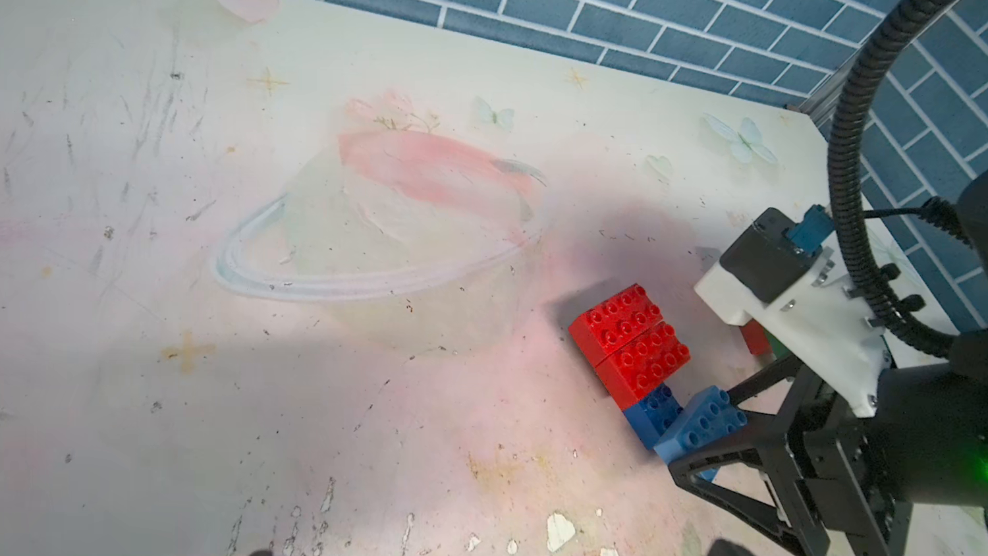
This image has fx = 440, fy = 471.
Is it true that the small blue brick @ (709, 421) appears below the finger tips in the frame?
No.
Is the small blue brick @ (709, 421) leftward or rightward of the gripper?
Aligning the TCP with the small blue brick @ (709, 421) requires a shift to the right.
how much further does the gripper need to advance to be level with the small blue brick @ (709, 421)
Looking down the gripper's axis, the fingertips are behind the small blue brick @ (709, 421) by 6.0 inches.
